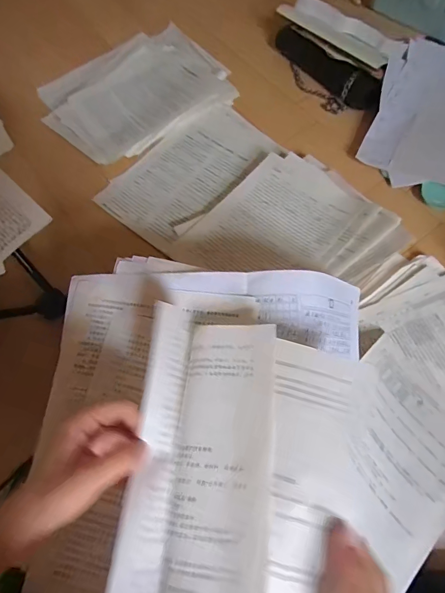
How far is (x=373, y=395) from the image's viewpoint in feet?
1.569

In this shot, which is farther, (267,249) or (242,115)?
(242,115)

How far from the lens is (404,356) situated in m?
0.528

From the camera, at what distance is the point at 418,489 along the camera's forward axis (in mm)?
432

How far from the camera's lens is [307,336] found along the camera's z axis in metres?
0.391

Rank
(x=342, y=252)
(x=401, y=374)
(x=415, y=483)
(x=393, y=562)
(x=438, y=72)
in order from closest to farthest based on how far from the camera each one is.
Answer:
(x=393, y=562)
(x=415, y=483)
(x=401, y=374)
(x=342, y=252)
(x=438, y=72)

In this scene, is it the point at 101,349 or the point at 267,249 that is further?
the point at 267,249

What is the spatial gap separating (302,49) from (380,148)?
0.269 meters

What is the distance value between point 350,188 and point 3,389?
2.097ft

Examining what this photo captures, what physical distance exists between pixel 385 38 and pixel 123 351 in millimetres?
763

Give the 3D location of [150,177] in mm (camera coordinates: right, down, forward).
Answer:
(-134, -222, 703)

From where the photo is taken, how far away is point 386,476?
43.3 centimetres

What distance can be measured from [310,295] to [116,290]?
20.8cm

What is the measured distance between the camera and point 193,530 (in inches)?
11.70

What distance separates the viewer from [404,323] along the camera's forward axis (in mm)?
556

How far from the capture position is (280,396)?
1.068 feet

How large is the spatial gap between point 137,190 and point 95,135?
0.141 m

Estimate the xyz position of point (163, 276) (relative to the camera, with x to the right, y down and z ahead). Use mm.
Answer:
(-64, -22, 415)

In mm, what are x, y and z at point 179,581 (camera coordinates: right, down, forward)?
(-33, 214, 284)

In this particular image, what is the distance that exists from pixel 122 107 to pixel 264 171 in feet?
1.050

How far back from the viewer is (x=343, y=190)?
636 mm

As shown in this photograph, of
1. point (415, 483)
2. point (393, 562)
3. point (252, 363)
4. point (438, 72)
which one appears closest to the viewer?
point (252, 363)

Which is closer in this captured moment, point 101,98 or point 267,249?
point 267,249
